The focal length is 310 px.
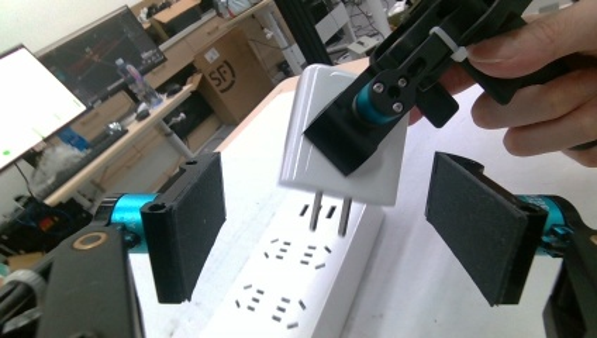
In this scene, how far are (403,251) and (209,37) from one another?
278.1cm

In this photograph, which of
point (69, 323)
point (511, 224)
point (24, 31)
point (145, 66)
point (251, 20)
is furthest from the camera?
point (251, 20)

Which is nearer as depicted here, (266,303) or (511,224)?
(511,224)

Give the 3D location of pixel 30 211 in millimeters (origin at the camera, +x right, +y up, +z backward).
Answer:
(-1932, -320, -2186)

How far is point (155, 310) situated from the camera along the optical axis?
1.008ft

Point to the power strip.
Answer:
(296,280)

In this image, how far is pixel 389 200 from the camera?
0.117 m

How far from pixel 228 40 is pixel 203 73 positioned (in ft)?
1.272

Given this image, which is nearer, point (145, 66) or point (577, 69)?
point (577, 69)

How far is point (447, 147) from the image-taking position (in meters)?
0.278

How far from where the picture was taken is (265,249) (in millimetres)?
249

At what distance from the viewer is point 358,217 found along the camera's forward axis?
226 mm

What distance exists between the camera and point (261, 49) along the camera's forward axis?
9.210ft

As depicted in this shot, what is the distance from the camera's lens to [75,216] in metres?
2.346

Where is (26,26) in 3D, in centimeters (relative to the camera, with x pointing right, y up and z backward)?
(-182.5, 95.4, -204.0)

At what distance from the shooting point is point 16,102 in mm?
1329

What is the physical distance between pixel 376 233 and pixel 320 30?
2.415m

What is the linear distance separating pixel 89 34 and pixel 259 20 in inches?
60.03
